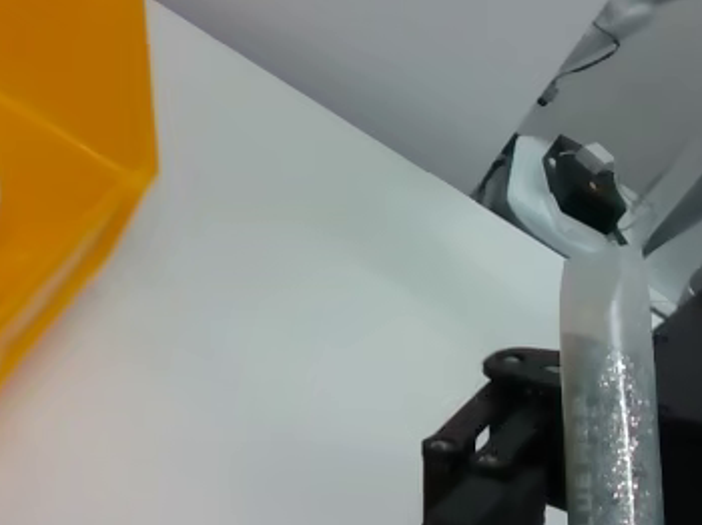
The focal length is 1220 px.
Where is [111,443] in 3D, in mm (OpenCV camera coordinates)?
(-80, 61, 408)

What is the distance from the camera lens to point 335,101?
740mm

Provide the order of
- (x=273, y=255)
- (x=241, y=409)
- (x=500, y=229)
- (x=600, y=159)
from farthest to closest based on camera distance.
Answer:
(x=600, y=159), (x=500, y=229), (x=273, y=255), (x=241, y=409)

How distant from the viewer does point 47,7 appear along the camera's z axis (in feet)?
1.323

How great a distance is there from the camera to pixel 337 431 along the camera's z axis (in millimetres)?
474

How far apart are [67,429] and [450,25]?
39.2cm

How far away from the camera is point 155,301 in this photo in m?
0.479

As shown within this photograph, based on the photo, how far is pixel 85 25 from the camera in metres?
0.404

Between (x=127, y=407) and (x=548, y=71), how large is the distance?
0.385 metres

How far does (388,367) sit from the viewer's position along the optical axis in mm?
527

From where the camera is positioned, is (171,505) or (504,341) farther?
(504,341)

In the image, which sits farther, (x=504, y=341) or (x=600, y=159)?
(x=600, y=159)

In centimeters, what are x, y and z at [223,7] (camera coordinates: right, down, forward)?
(-7.5, -15.1, 72.3)

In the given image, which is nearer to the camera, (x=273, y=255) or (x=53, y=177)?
(x=53, y=177)

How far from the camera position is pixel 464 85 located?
72.4 cm

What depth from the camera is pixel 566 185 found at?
2.178 m

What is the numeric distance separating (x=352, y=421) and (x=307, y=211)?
0.145 m

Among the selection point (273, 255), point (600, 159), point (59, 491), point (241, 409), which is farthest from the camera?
point (600, 159)

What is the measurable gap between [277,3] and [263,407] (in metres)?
0.328

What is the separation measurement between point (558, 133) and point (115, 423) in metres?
2.165

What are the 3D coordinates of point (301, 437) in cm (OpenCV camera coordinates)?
(-1.9, 6.7, 46.0)

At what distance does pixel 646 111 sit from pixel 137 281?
2097 mm

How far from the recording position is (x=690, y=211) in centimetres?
203.1
